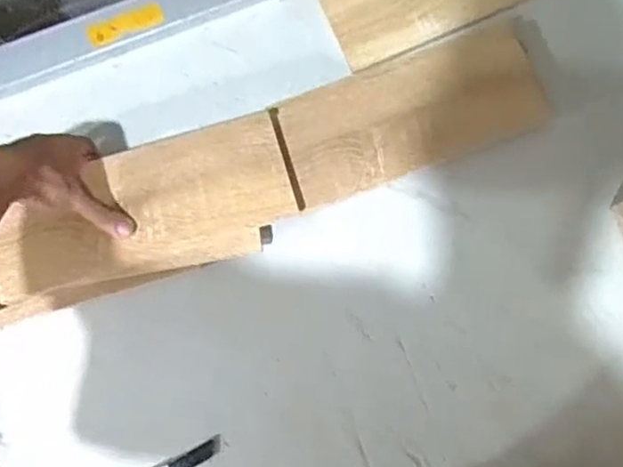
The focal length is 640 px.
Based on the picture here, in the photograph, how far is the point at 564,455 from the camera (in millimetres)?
629

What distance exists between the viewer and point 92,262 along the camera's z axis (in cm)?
66.3

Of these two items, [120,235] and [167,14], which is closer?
[120,235]

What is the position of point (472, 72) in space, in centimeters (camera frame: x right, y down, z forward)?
(17.5, -17.4, 66.9)

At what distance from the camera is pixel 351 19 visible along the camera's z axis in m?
0.72

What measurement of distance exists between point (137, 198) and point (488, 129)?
37.0 centimetres

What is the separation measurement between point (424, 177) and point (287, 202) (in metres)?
0.15

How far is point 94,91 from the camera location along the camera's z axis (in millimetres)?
762

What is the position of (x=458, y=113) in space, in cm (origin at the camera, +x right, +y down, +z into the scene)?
(16.0, -12.9, 66.8)

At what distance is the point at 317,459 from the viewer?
0.67 metres

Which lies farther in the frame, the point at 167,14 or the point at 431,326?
the point at 167,14

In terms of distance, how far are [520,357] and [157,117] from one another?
48.6cm

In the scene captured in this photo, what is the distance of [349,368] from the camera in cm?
67.5

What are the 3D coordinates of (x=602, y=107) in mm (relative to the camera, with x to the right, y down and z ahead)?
(317, -138, 657)

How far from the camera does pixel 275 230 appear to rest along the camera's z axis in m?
0.69

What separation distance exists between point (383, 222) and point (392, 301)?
8.5 centimetres

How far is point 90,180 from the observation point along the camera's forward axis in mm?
654

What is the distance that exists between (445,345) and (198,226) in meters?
0.28

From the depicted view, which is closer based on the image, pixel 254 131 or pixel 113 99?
pixel 254 131

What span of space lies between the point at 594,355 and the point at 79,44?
0.66m

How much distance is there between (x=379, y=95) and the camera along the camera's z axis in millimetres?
687
